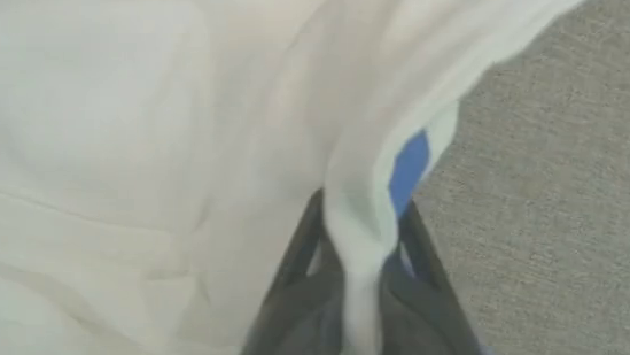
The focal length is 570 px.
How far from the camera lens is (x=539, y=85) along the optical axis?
0.19 metres

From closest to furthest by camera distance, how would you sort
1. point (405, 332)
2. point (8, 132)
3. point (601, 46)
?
1. point (405, 332)
2. point (8, 132)
3. point (601, 46)

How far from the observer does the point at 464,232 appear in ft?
0.62

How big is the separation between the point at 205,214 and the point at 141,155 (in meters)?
0.03

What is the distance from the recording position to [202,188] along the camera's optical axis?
0.17 meters

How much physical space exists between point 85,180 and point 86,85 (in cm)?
2.8

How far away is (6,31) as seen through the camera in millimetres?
164

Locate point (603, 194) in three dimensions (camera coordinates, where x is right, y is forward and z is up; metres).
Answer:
(0.099, 0.192, -0.006)

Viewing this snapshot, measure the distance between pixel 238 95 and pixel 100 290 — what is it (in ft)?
0.23

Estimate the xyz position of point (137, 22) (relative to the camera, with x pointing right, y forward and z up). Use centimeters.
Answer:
(-5.2, 16.7, 4.6)

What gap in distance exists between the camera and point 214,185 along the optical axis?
0.549 ft

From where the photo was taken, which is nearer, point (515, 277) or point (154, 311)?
point (154, 311)

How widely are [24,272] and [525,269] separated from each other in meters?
0.16

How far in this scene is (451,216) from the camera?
0.19 m

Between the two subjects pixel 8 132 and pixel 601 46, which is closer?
pixel 8 132

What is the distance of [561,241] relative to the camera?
0.19m

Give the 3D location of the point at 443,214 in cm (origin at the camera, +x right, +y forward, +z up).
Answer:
(4.3, 18.8, -1.2)

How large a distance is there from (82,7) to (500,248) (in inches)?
5.99

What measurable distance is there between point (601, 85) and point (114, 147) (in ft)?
0.53

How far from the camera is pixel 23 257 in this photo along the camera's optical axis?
0.17 metres

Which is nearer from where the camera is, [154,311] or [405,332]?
[405,332]

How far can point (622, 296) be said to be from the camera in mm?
195

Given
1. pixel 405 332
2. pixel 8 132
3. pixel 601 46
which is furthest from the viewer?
pixel 601 46
